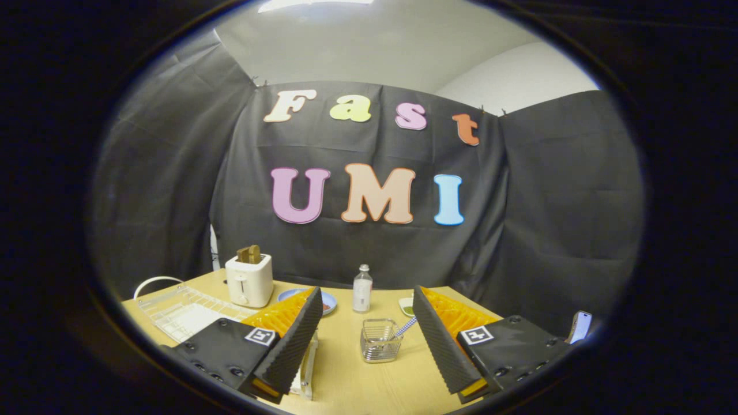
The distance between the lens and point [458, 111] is 108 cm.
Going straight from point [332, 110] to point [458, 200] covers 96 cm.
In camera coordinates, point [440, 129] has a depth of 104 cm.
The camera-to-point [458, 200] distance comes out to 102 cm.
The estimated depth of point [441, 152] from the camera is 103 cm.
